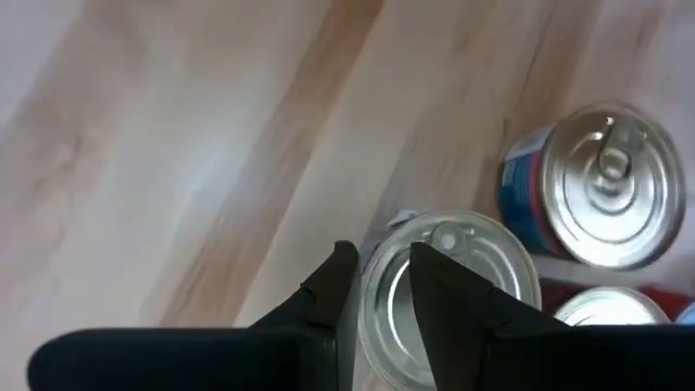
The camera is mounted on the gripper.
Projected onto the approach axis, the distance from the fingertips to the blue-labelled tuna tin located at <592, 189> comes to 6.8 centimetres.
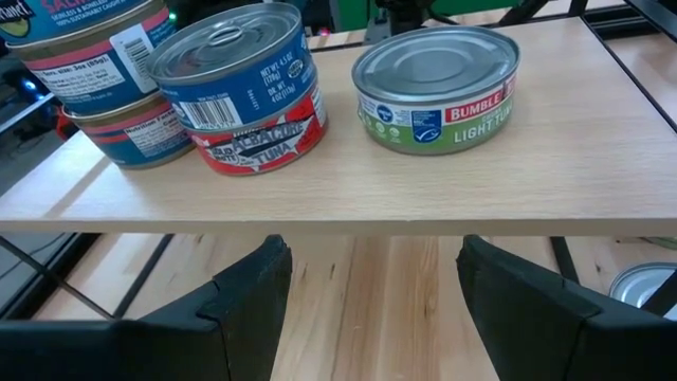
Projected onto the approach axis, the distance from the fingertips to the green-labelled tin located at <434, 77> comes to 8.0 centimetres.
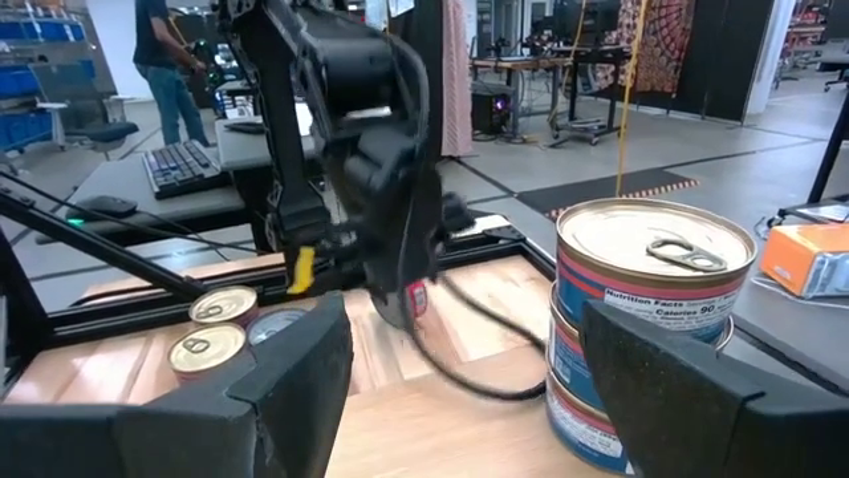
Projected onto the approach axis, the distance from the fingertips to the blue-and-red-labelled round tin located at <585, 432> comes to 7.5 centimetres.
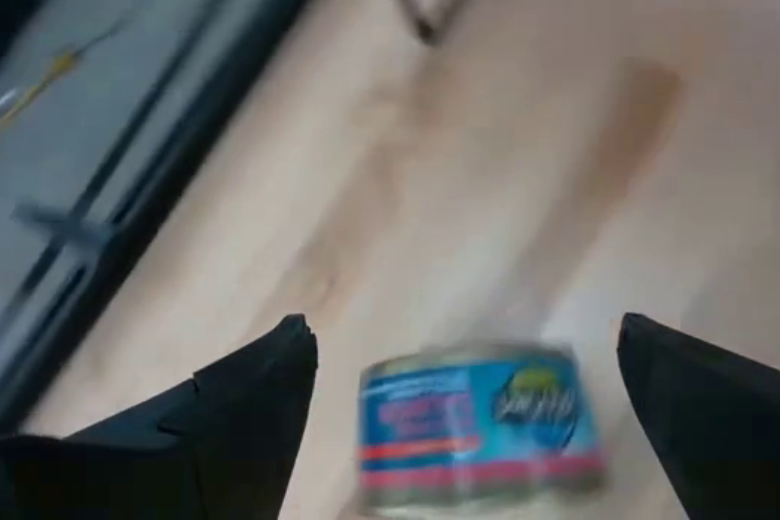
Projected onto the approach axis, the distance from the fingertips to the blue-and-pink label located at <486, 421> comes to 1.9 centimetres.
